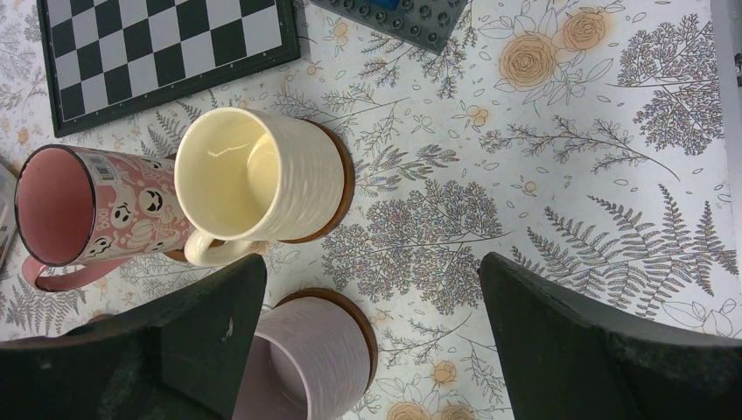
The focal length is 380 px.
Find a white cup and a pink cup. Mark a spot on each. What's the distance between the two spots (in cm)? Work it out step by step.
White cup: pixel (258, 165), depth ≈ 32.9 cm
Pink cup: pixel (99, 213), depth ≈ 25.2 cm
Difference in the image plane ≈ 9.4 cm
Depth difference = 32.9 − 25.2 = 7.7 cm
Straight-line distance = √(difference in the image plane² + depth difference²) = √(9.4² + 7.7²) = 12.2 cm
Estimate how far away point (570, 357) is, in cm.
8.1
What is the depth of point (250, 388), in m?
0.302
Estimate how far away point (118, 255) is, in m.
0.288
